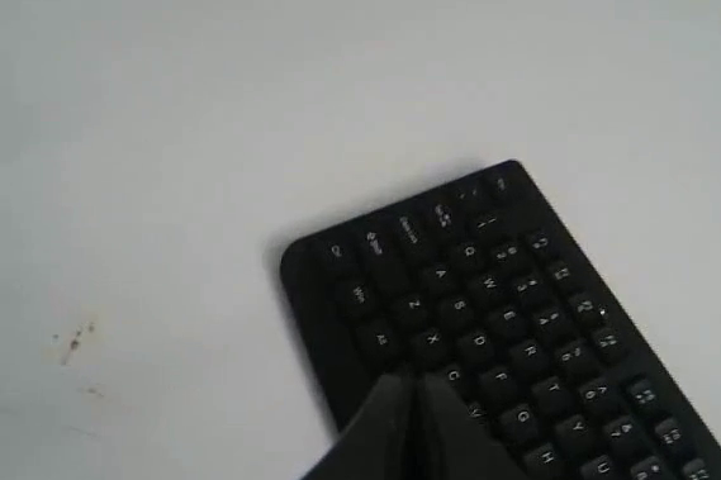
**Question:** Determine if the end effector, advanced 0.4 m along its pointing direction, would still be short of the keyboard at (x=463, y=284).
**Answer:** no

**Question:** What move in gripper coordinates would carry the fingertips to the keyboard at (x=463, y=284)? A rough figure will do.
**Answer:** Shift 0.03 m to the right, 0.03 m down and 0.18 m forward.

